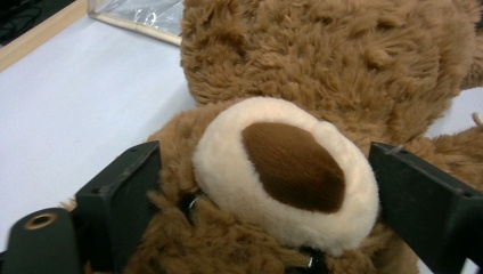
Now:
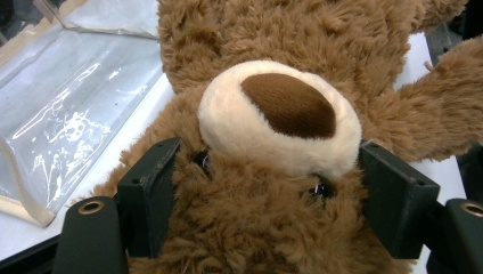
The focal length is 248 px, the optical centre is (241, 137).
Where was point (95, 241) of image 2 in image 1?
on the gripper
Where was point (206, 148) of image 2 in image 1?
moved
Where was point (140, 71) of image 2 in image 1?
out of view
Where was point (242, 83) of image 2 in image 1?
moved
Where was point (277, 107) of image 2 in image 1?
moved
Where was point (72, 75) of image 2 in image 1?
out of view
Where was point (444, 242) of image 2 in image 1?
on the gripper
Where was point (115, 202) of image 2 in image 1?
on the gripper
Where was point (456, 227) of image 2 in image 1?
on the gripper
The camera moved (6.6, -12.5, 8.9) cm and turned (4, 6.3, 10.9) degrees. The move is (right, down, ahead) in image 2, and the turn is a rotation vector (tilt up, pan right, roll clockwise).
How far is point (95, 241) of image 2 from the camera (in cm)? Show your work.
Match in image 1: it moves with the camera, so can't triangulate
Estimated depth ≈ 5.2 cm
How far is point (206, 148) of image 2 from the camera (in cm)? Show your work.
Match in image 1: it moved, so can't triangulate
Estimated depth ≈ 9.1 cm
